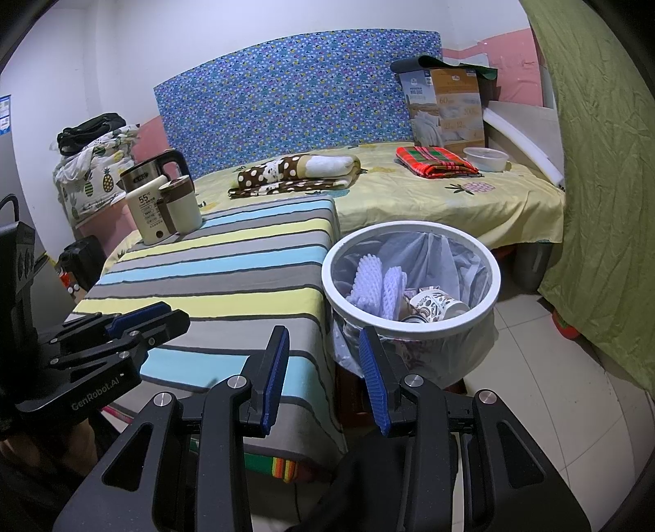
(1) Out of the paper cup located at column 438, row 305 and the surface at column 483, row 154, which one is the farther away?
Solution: The surface at column 483, row 154
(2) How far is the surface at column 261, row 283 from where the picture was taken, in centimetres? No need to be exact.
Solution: 35 centimetres
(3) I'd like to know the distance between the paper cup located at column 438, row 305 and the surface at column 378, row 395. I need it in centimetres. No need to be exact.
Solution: 27 centimetres
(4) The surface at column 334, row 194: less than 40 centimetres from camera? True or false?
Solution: False
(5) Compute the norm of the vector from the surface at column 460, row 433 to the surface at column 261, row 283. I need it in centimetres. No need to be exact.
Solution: 32 centimetres
